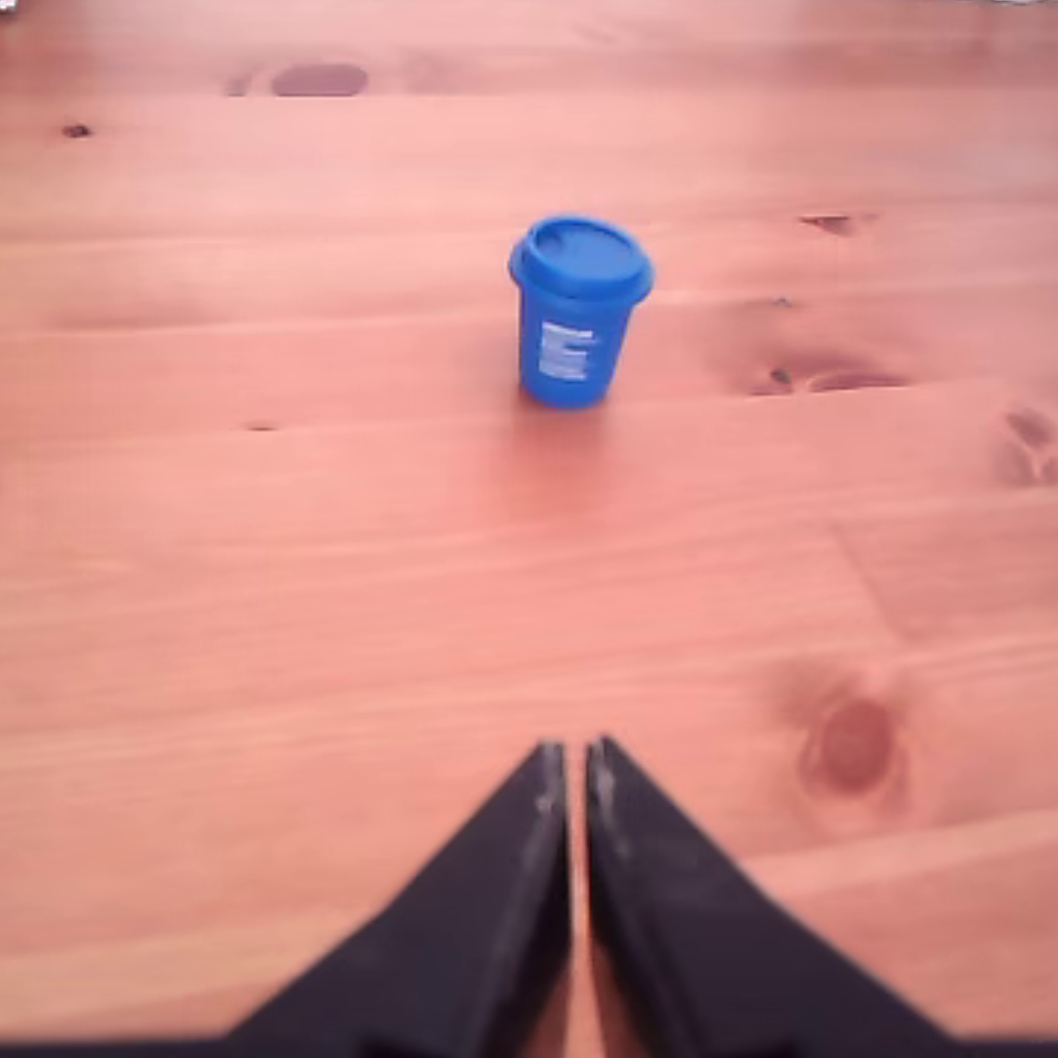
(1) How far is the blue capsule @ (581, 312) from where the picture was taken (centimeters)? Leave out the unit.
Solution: 32.4
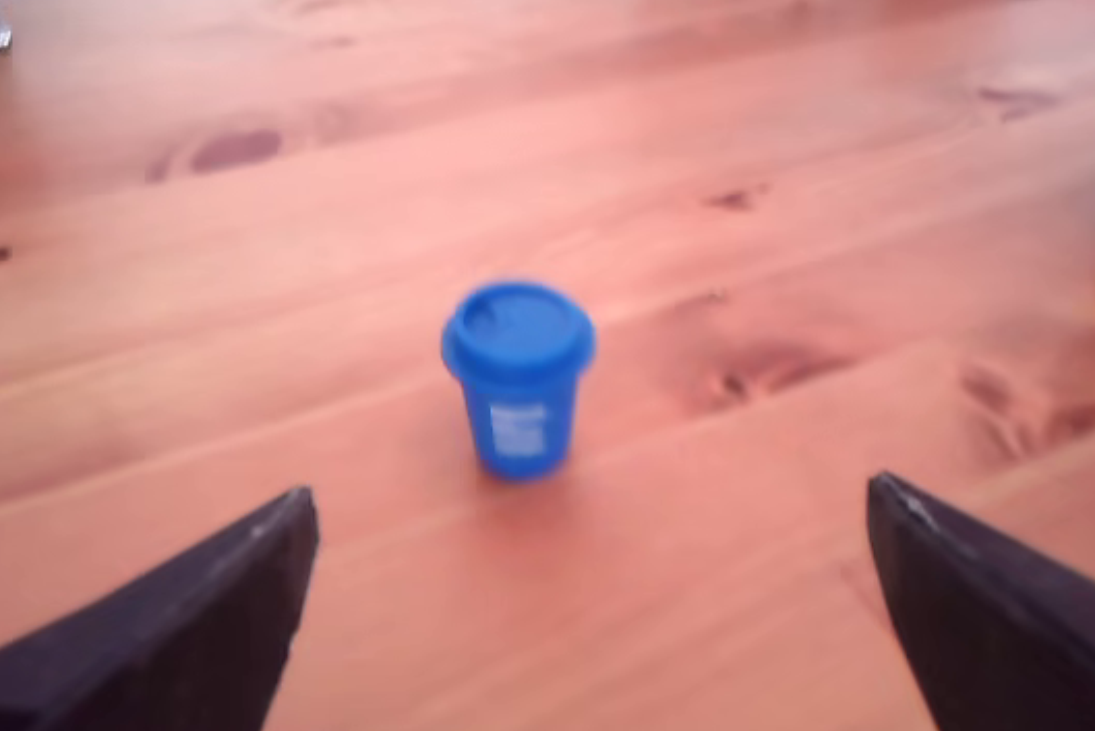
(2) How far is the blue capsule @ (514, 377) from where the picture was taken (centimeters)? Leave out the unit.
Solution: 20.7
